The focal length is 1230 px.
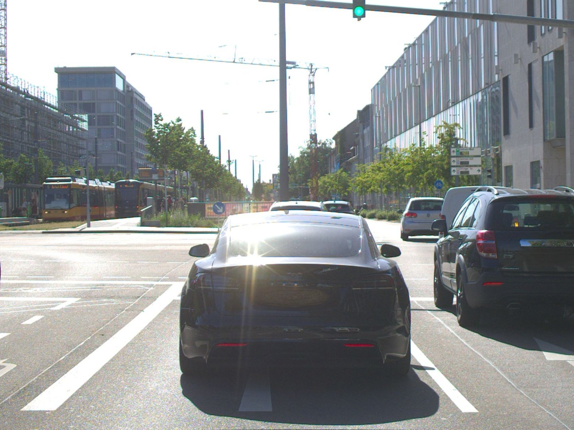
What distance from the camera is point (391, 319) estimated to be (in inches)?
378

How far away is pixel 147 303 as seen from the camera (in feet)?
59.6

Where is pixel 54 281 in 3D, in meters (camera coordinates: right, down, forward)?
(-4.15, 1.17, 22.03)

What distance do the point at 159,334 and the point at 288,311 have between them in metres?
4.92

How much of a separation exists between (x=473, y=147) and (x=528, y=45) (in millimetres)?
6813

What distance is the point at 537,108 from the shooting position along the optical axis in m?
69.8

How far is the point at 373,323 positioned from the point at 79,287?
38.8 feet

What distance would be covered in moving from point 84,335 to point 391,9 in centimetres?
1371

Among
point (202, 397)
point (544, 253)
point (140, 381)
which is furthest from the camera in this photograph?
point (544, 253)

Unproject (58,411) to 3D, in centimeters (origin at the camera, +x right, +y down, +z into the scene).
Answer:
(-166, 142, 895)

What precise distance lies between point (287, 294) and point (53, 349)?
4.00 meters

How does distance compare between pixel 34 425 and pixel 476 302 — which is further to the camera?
pixel 476 302

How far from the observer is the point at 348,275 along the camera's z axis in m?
9.49

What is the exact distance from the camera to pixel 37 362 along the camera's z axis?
11519mm

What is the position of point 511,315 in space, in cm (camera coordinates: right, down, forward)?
(270, 120, 1476)

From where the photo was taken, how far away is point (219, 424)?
855 cm

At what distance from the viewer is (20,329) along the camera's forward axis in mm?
14385

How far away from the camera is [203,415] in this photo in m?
8.82

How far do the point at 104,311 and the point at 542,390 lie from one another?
7836mm

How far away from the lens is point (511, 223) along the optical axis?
558 inches

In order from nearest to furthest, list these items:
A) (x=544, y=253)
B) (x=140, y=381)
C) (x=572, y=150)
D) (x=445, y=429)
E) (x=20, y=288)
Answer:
(x=445, y=429) < (x=140, y=381) < (x=544, y=253) < (x=20, y=288) < (x=572, y=150)

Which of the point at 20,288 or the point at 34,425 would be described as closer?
the point at 34,425
